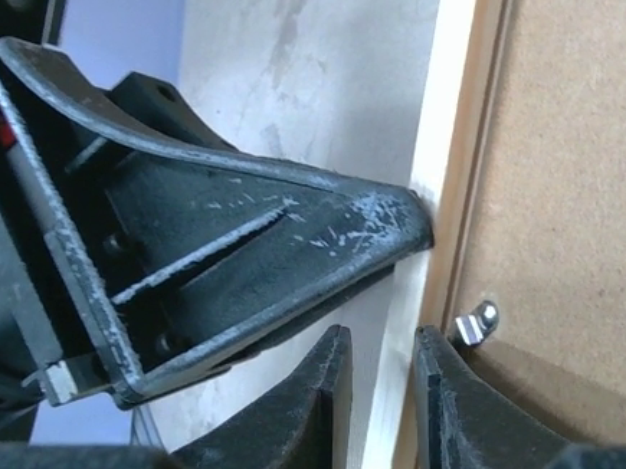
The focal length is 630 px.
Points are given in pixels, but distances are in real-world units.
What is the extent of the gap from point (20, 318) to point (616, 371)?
14.1 cm

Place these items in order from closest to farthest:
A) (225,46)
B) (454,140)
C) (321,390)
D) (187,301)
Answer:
(321,390) < (454,140) < (187,301) < (225,46)

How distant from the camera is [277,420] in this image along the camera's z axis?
0.289 ft

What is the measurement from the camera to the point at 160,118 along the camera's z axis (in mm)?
201

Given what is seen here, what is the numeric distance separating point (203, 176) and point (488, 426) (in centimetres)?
10.3

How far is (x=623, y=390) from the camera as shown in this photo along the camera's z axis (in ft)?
0.331

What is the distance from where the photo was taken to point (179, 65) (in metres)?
0.570

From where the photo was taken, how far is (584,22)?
11.7cm

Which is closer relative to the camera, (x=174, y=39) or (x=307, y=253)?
(x=307, y=253)

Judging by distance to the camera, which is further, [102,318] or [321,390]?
[102,318]

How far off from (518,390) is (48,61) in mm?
149

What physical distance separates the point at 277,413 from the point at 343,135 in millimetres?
164

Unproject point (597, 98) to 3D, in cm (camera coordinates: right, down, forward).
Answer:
(5.3, -2.5, 11.2)

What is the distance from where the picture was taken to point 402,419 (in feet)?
0.492

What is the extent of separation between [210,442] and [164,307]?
0.292 feet

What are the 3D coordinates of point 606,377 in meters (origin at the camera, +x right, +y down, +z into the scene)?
(0.052, 0.025, 0.104)

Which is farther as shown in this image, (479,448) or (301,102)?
(301,102)

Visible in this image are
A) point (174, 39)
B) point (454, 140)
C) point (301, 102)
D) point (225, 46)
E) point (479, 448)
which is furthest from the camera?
point (174, 39)

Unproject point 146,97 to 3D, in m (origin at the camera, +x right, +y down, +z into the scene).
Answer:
(-0.051, -0.042, 0.205)

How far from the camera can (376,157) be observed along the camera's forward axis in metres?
0.213

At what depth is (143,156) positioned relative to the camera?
6.69 inches

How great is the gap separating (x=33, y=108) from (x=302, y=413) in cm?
12.7

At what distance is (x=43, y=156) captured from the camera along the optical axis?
17.0cm
